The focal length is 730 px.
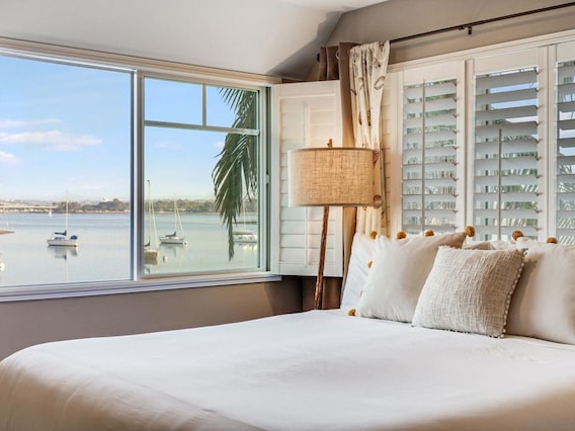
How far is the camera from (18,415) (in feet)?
7.79

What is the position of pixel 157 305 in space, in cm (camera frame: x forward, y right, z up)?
(425, -76, -52)

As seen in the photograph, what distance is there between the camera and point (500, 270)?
118 inches

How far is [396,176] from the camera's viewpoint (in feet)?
14.0

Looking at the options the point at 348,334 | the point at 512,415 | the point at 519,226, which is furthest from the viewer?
the point at 519,226

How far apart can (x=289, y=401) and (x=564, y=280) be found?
4.64ft

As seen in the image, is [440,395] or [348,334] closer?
[440,395]

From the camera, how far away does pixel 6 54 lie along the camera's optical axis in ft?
12.3

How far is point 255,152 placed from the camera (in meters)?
4.80

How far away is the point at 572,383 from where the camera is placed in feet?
7.29

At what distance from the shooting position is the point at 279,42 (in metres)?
4.58

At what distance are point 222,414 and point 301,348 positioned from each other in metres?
0.86

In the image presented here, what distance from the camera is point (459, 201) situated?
3963 mm

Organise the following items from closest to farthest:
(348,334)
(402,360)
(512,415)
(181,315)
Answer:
(512,415), (402,360), (348,334), (181,315)

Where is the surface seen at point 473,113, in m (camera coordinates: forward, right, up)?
(3.91, 0.99, 0.54)

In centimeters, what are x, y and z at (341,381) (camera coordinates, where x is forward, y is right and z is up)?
(221, 16, -50)

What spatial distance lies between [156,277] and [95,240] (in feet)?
1.42

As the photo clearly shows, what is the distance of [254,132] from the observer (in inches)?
188

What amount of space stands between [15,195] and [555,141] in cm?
275

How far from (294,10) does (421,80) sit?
0.91m

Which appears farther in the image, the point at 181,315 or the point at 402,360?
the point at 181,315

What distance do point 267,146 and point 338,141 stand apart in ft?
1.73

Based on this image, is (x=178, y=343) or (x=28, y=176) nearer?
(x=178, y=343)
